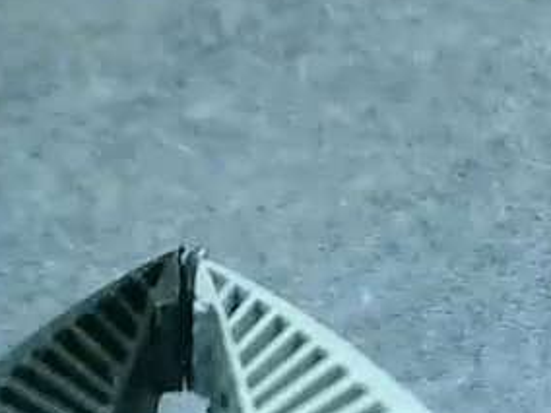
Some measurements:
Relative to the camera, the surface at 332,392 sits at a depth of 98 mm.
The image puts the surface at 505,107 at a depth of 238 mm.
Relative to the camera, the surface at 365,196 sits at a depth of 243 mm.
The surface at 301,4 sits 249 mm from the camera.
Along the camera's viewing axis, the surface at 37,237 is 260 mm out.
